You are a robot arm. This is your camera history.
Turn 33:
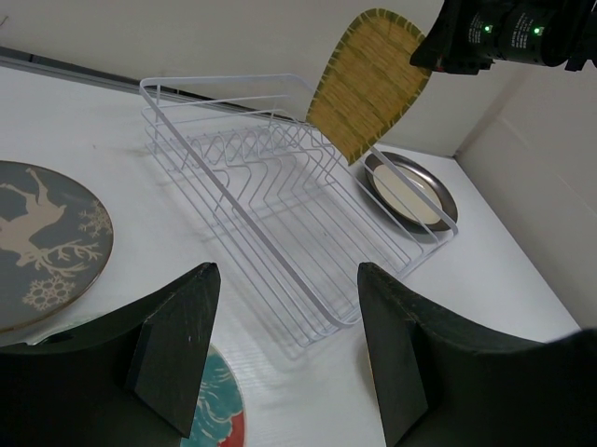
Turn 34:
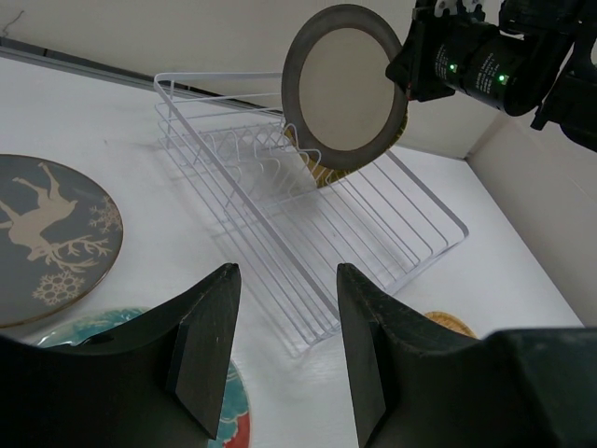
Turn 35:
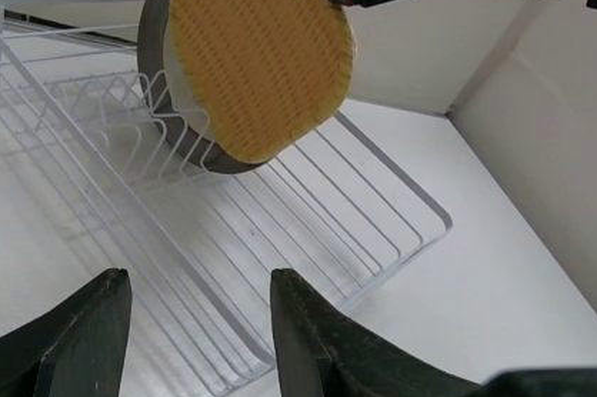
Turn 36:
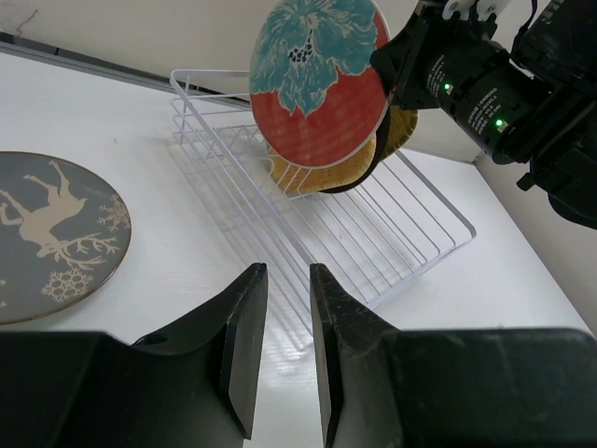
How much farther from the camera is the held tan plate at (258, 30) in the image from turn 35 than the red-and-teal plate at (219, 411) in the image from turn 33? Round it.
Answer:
0.14 m
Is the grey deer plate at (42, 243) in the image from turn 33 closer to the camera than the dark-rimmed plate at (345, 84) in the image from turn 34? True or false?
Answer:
true
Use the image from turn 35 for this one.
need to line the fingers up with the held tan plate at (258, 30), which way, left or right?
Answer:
right
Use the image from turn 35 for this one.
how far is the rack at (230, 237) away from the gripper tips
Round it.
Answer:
0.43 m
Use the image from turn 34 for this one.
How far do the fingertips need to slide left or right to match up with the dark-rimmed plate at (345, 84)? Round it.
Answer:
right 0.07 m
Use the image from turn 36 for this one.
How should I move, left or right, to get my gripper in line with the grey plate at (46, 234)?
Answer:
left
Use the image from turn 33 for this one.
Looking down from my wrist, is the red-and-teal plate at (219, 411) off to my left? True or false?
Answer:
true
